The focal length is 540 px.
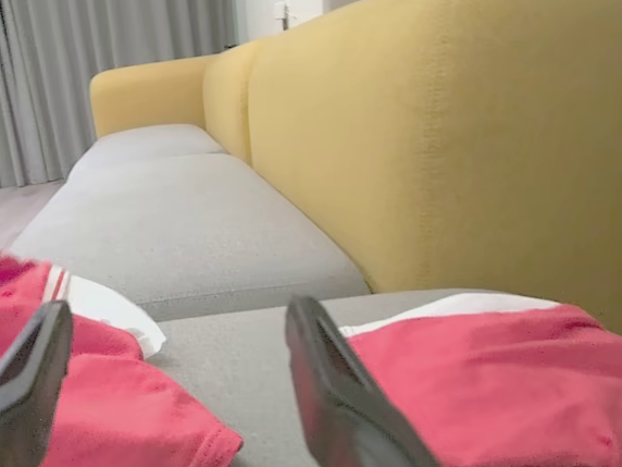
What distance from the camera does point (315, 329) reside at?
99 mm

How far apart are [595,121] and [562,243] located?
0.443 ft

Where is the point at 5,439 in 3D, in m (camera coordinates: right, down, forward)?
(-0.042, 0.029, 0.067)

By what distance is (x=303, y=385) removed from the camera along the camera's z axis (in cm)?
9.2

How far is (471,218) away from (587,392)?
1.197ft

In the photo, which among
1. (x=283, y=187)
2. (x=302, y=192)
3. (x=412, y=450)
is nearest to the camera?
(x=412, y=450)

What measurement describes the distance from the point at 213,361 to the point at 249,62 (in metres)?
1.463

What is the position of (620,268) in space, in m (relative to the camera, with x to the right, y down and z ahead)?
(0.356, 0.044, 0.733)

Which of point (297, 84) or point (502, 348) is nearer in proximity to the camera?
point (502, 348)

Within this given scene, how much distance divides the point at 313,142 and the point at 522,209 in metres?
0.415

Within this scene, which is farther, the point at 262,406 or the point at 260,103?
the point at 260,103

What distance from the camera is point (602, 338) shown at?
36.3 cm

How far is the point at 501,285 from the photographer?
2.258 ft

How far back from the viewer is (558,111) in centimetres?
64.8

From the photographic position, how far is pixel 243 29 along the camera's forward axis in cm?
334.4

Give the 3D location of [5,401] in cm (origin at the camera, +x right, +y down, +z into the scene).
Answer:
(-4.5, 2.5, 7.1)

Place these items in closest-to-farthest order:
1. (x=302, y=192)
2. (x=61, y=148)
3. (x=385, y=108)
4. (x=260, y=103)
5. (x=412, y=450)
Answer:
(x=412, y=450)
(x=385, y=108)
(x=302, y=192)
(x=260, y=103)
(x=61, y=148)

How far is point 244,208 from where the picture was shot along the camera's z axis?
0.938 meters

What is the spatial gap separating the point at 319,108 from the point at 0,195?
2.947 meters

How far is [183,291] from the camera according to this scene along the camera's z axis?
0.642 m

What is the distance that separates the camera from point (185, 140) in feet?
6.583

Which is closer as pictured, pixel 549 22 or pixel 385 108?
pixel 549 22

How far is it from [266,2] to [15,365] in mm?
2765
